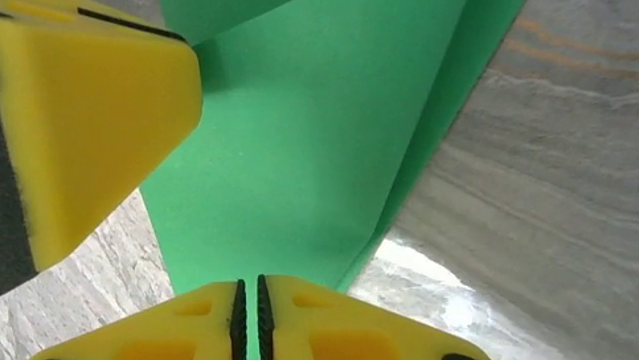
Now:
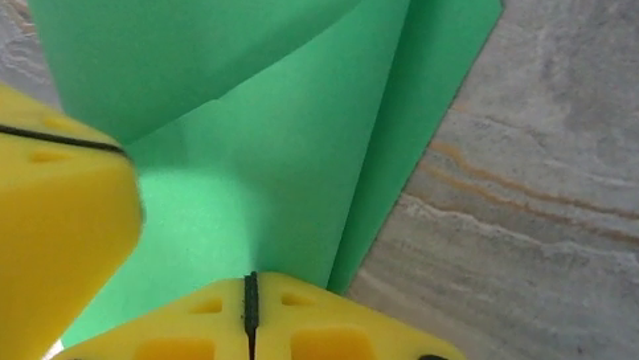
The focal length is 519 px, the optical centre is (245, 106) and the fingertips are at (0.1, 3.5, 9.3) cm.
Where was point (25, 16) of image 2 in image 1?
out of view
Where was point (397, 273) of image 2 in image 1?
[476, 140]
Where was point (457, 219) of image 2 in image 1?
[533, 85]
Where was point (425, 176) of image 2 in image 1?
[506, 49]
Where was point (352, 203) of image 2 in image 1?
[430, 95]
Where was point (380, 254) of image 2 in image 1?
[461, 125]
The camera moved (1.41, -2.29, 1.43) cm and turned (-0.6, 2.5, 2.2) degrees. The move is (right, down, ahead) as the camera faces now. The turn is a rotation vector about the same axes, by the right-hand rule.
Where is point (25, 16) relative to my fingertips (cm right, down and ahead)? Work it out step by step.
Match in image 1: out of view, so can't triangulate
Estimated depth ≈ 12.7 cm
Right of the camera = (x − centre x) × depth ÷ focal length = (25 − 245) × 12.7 ÷ 519 = -5.4 cm
Down from the camera = (y − centre y) × depth ÷ focal length = (16 − 106) × 12.7 ÷ 519 = -2.2 cm
From the fingertips = (right, down, depth) − fingertips = (-5.4, -2.2, 12.7) − (0.1, 3.5, 9.3) = (-5.5, -5.7, 3.4) cm
Between the fingers? no
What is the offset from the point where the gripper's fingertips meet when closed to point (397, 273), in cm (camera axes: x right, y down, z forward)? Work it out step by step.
Match in image 1: (476, 140)
Lens distortion: small
With the camera's turn undone = (476, 140) rotated by (0.6, -2.5, -2.2) degrees = (450, 126)
Disparity in y = 126 − 273 = -147 px
Pixels from centre = 126 − 106 = 20 px
Depth = (focal length × move down − pixels from centre × move ahead) ÷ disparity = (519 × (-2.29) − 20 × 1.43) ÷ (-147) = (-1188.51 − 28.6) ÷ (-147) = -1217.11 ÷ (-147) = 8.3 cm
Right of the camera = (x − centre x) × depth ÷ focal length = (397 − 245) × 8.3 ÷ 519 = 2.4 cm
Down from the camera = (y − centre y) × depth ÷ focal length = (273 − 106) × 8.3 ÷ 519 = 2.7 cm
From the fingertips = (right, down, depth) − fingertips = (2.4, 2.7, 8.3) − (0.1, 3.5, 9.3) = (2.3, -0.8, -1.0) cm
Between the fingers? maybe
